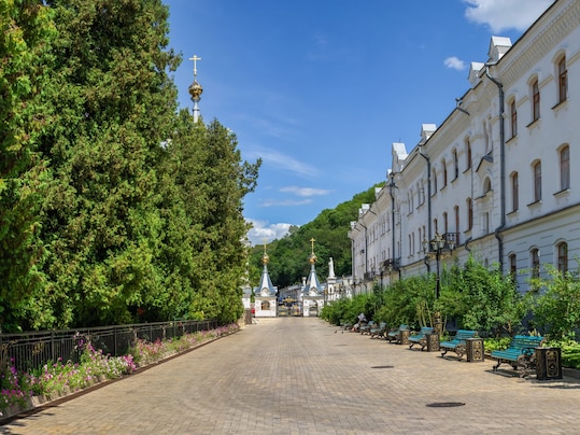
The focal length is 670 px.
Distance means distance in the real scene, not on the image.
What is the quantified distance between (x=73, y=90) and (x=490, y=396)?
11.4m

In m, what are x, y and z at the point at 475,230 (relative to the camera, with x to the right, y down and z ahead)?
(8.91, 0.65, 32.26)

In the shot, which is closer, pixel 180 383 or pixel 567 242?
pixel 180 383

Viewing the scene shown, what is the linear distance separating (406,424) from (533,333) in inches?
446

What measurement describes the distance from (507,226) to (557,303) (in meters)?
14.0

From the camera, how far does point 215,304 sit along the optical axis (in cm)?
3482

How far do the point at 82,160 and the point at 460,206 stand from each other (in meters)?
24.3

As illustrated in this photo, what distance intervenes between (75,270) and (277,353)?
1214cm

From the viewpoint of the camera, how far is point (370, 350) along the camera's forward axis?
85.7 ft

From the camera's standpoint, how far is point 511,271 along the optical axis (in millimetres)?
27455

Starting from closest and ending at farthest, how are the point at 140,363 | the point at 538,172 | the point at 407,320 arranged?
the point at 140,363 < the point at 538,172 < the point at 407,320

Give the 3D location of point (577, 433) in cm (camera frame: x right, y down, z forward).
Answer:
(358, 269, 831)

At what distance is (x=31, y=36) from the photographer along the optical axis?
970 centimetres

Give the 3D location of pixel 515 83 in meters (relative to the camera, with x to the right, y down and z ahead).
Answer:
(8.99, -5.33, 26.61)

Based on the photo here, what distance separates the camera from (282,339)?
121 ft

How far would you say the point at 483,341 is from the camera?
2008cm

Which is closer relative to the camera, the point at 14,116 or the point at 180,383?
the point at 14,116

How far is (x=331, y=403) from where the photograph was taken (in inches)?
464

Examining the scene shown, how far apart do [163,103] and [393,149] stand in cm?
3775

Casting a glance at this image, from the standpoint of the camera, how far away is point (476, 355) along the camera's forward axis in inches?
763

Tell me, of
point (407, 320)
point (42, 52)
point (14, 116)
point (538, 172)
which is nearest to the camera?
point (14, 116)

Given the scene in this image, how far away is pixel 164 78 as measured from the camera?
818 inches
